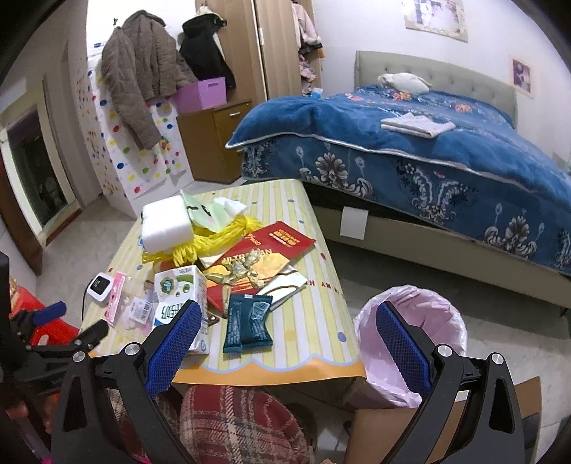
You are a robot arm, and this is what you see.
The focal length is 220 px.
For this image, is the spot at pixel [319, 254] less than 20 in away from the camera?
yes

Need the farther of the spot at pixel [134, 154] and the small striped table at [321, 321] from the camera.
spot at pixel [134, 154]

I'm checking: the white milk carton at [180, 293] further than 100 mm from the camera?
yes

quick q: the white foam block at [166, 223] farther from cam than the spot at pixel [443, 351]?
yes

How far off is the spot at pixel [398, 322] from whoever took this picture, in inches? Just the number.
3.5

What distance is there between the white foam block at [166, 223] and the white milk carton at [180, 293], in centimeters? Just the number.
8.7

